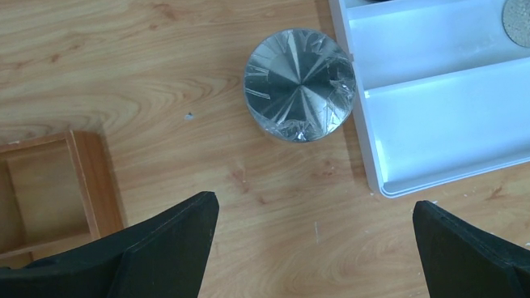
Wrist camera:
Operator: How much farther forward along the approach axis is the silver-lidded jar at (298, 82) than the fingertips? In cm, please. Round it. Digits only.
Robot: 9
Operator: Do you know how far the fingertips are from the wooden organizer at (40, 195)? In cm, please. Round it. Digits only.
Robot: 32
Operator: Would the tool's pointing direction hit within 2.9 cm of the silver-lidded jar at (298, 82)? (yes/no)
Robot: Yes
